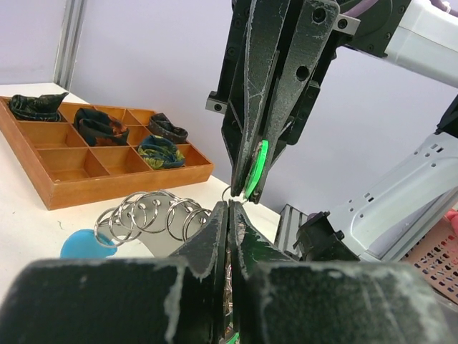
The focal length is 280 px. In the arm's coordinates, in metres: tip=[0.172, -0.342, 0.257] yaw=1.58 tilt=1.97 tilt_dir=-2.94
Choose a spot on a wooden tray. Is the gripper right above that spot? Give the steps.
Wooden tray: at (70, 173)
Going straight down, the gripper lands at: (228, 207)
Gap right in the picture ≈ -0.200 m
Gap up in the picture ≈ 0.307 m
Picture right, in the arm's axes = (cos(yaw), sin(yaw)) = (cos(1.58), sin(1.58)) = (-0.009, 1.000)
Picture up, in the arm's axes = (-sin(yaw), cos(yaw)) = (-1.000, -0.009)
Move = gap right × picture right + gap up × picture up = -0.200 × (-0.009, 1.000) + 0.307 × (-1.000, -0.009) = (-0.305, -0.203) m
Goal = tip + move = (0.172, -0.342) + (-0.305, -0.203) = (-0.133, -0.545) m
Length of the move = √((-0.305)² + (-0.203)²) = 0.366 m
Lined up (within 0.02 m)? 0.366 ≥ 0.02, so no
